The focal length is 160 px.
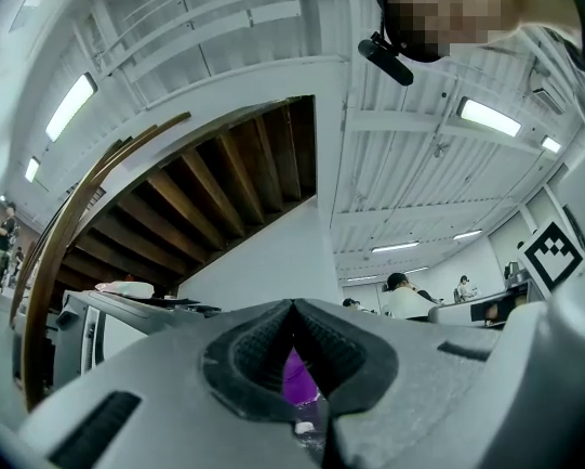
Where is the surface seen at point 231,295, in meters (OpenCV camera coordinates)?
(-0.654, 0.669, 1.684)

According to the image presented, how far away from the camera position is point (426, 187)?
2153 mm

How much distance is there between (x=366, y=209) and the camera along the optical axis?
8.747 ft

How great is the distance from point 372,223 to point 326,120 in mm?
2248

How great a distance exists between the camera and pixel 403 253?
15.017 ft

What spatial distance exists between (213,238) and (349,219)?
2.200 m

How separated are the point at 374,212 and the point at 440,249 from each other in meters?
4.259

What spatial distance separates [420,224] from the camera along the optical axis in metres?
3.192

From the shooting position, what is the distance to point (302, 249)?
1.867 m

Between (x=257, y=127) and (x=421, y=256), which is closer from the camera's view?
(x=257, y=127)

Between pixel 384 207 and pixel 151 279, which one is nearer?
pixel 151 279

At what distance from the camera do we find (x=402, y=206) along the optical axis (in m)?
2.588

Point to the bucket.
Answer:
(295, 376)

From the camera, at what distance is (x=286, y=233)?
6.391ft

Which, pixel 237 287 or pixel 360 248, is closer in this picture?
pixel 237 287

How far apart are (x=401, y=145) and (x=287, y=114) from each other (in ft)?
4.591

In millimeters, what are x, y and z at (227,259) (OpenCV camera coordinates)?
(-756, 299, 1835)

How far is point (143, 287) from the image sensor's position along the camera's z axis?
0.612 meters
